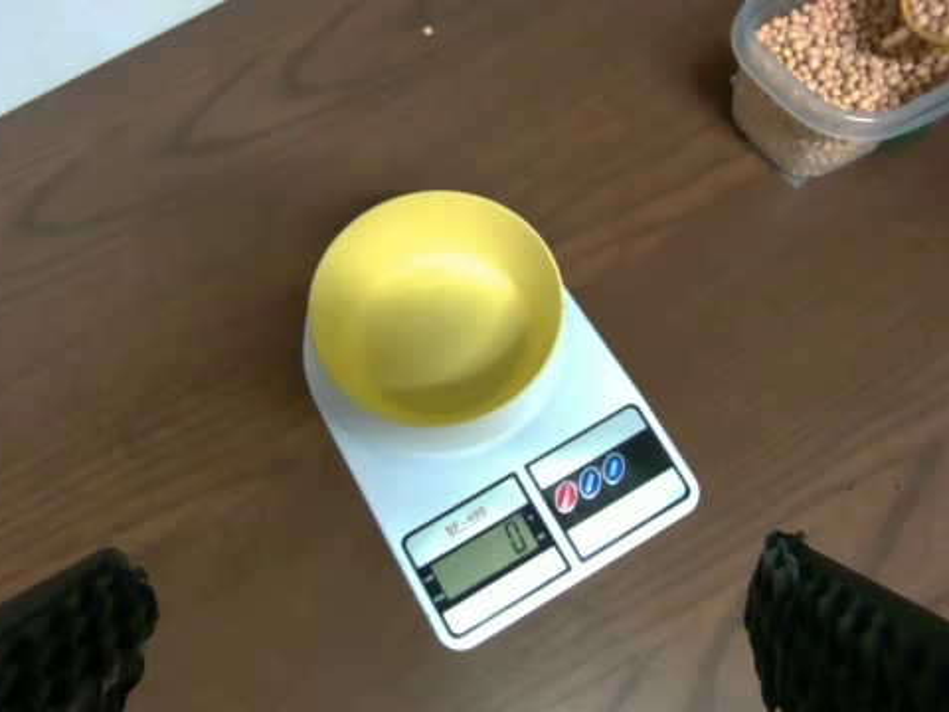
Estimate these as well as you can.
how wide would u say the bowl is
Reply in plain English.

A grasp on the bowl requires a jaw opening of about 11.8 cm.

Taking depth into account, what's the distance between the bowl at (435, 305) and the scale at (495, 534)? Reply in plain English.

Straight-line distance, the bowl to the scale: 12.1 cm.

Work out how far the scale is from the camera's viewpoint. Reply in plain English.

As far as I can tell, the scale is 32.4 cm from the camera.

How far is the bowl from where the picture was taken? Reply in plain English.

Relative to the camera, the bowl sits at a depth of 33.9 cm.

